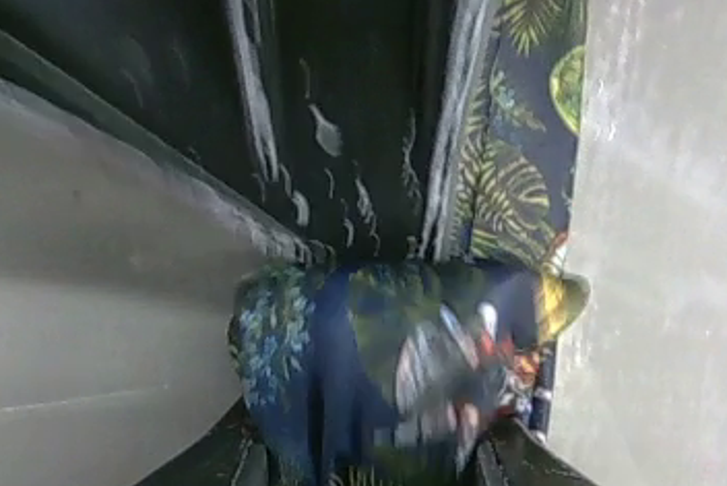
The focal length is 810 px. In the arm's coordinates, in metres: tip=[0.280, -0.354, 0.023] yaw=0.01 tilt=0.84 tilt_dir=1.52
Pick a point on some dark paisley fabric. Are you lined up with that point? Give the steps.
Dark paisley fabric: at (378, 371)
Going straight down, the gripper lands at: (373, 394)
Offset right in the image ≈ -0.002 m
Offset up in the image ≈ 0.009 m
Image right, in the arm's axes = (cos(yaw), sin(yaw)) = (cos(0.01), sin(0.01)) = (1.000, 0.010)
Image up, in the arm's axes = (-sin(yaw), cos(yaw)) = (-0.010, 1.000)
Move = offset right × image right + offset up × image up = -0.002 × (1.000, 0.010) + 0.009 × (-0.010, 1.000) = (-0.002, 0.009) m
Goal = tip + move = (0.280, -0.354) + (-0.002, 0.009) = (0.278, -0.345) m
Length of the move = √((-0.002)² + 0.009²) = 0.009 m
Lined up (within 0.02 m)? 0.009 < 0.02, so yes
